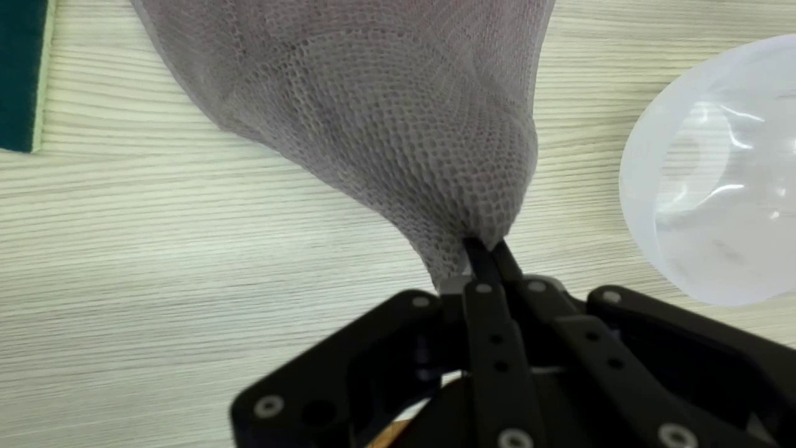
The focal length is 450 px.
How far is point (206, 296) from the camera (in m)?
0.36
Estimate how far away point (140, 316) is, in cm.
35.0
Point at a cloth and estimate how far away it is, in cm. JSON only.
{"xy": [380, 86], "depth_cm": 17.3}
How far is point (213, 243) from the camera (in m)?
0.34
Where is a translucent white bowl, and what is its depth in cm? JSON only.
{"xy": [709, 157], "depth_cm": 40.6}
